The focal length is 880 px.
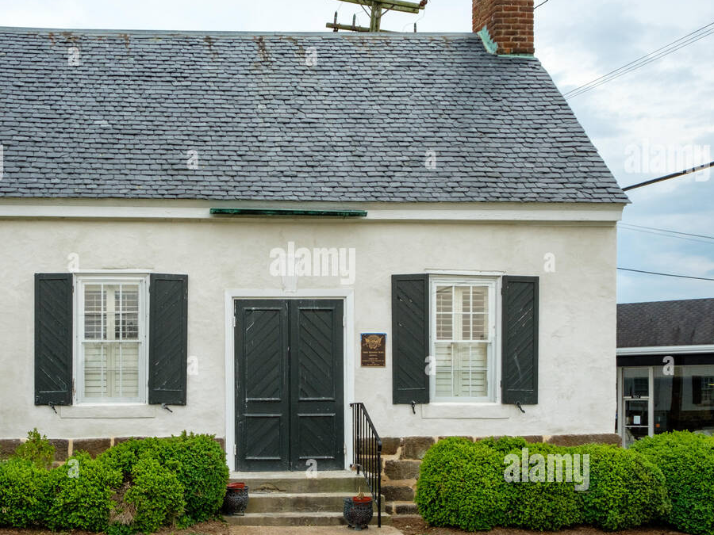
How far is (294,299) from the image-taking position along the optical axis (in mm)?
11730

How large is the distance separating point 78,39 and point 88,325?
5102 mm

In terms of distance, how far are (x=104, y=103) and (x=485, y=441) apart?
7246 mm

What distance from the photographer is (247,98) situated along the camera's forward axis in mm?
13327

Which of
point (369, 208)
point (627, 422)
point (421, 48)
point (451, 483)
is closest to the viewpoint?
point (451, 483)

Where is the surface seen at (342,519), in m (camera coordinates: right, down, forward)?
(-0.18, 3.05, 10.54)

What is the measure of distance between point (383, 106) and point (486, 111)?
5.24ft

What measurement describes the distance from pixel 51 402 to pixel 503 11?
9337 mm

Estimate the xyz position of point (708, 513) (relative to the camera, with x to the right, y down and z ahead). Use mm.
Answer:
(3932, 2769, 9967)

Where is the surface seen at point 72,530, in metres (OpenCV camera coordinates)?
(-3.03, 2.81, 9.13)

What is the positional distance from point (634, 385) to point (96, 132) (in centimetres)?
1826

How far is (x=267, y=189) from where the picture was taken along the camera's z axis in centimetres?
1183

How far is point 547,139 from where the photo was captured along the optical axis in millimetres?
13343

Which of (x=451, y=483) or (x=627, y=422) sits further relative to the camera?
(x=627, y=422)

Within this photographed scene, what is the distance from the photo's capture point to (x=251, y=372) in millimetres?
11517

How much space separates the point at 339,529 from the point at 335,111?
628cm

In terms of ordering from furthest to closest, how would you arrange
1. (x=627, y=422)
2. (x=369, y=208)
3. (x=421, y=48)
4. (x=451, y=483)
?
(x=627, y=422) > (x=421, y=48) > (x=369, y=208) > (x=451, y=483)

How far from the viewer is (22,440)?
10.9 metres

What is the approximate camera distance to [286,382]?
11.6 meters

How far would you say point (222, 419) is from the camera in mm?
11413

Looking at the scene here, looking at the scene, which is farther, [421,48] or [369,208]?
[421,48]

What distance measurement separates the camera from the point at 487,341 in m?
12.2
